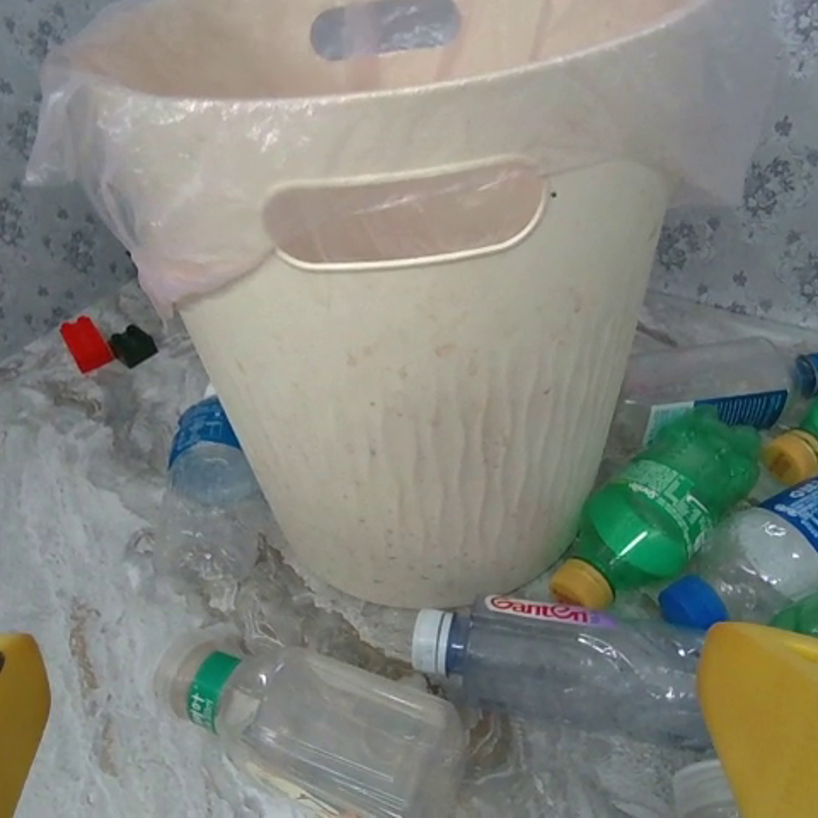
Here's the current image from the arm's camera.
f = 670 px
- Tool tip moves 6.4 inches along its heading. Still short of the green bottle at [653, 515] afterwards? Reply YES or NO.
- YES
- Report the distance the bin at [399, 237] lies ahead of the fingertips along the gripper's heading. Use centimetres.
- 14.9 centimetres
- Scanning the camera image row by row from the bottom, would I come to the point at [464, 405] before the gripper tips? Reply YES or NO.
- NO
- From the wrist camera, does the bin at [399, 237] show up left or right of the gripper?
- Right
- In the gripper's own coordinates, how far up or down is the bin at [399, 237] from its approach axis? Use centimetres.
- Up by 3.0 centimetres
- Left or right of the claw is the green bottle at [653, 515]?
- Right
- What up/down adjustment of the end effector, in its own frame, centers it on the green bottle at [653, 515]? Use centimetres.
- Down by 13.2 centimetres
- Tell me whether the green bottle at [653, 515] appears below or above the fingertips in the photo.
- Above
